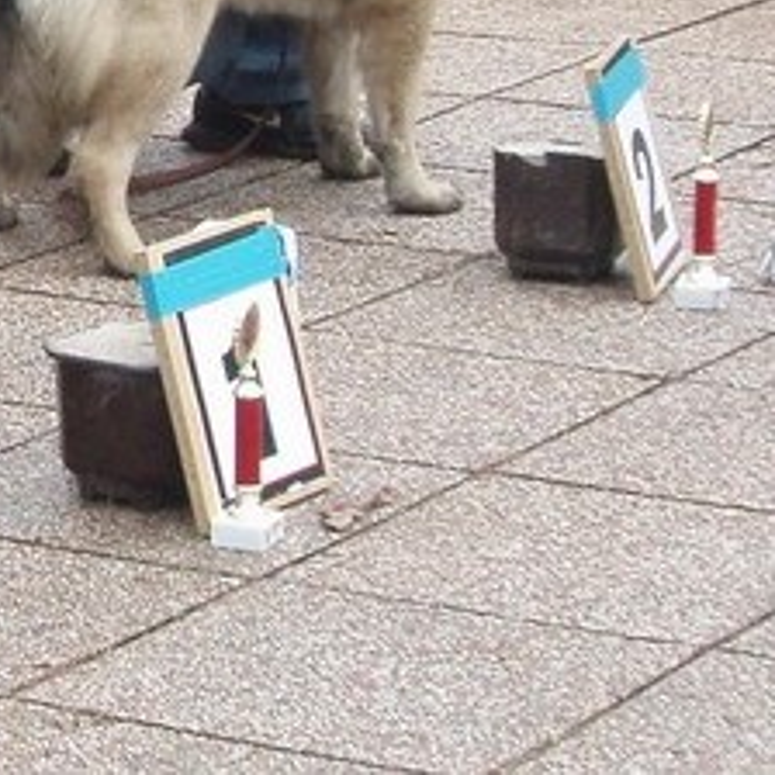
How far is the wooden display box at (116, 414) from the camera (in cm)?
942.1
